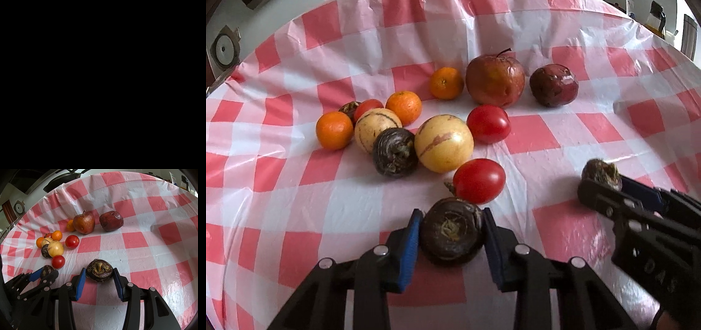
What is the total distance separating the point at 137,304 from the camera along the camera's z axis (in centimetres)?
4.6

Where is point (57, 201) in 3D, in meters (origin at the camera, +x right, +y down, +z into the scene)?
(-0.141, -0.169, 0.189)

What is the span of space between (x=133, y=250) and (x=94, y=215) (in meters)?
0.17

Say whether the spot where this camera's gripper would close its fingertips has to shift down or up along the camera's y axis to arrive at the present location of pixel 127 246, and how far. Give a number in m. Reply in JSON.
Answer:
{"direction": "up", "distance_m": 0.047}

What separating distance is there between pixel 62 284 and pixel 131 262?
0.475 feet

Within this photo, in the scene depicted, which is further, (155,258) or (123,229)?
(123,229)

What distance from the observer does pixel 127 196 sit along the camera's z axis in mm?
171

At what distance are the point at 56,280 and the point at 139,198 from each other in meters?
0.31

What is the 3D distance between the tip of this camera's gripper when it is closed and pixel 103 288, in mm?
29

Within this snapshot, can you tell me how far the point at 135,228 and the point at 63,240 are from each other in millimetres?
232

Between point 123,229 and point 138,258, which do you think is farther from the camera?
point 123,229

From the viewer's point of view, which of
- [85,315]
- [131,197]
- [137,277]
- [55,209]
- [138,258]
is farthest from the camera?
[55,209]

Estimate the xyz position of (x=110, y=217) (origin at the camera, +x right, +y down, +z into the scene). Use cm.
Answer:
(2.8, -8.2, 17.3)

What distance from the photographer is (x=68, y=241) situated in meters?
0.18

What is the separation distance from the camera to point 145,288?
0.10 metres

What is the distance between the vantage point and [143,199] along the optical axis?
0.16 m

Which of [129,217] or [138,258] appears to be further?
[129,217]

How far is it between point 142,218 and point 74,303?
0.26 m

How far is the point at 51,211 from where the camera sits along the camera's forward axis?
0.22 metres

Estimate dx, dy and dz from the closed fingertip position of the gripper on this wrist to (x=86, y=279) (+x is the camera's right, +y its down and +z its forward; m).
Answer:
(-0.024, 0.015, 0.003)

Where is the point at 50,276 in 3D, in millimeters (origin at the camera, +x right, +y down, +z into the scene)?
(-95, 49, 119)

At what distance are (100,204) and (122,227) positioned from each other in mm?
98

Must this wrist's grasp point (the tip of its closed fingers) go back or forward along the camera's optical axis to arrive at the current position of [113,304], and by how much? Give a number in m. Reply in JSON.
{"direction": "back", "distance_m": 0.034}

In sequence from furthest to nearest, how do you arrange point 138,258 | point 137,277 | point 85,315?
1. point 138,258
2. point 137,277
3. point 85,315

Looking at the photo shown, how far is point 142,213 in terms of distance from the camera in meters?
0.18

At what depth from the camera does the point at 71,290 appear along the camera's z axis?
7.1 cm

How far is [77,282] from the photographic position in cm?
8.2
